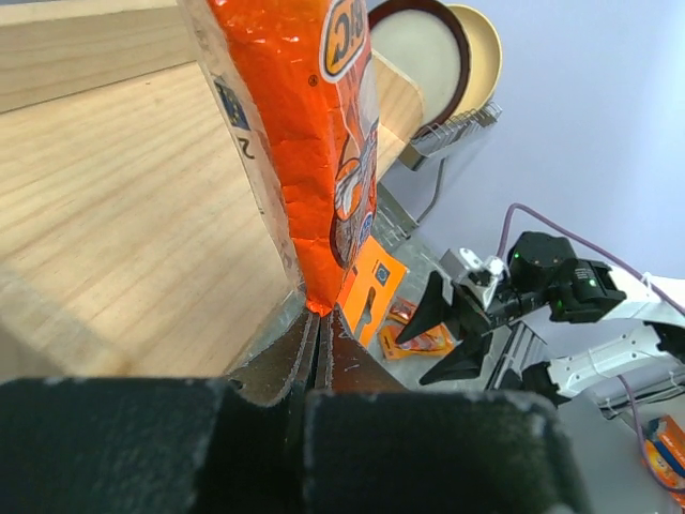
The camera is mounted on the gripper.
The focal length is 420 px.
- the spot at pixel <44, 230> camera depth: 0.204 meters.
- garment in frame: No.
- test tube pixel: No test tube visible.
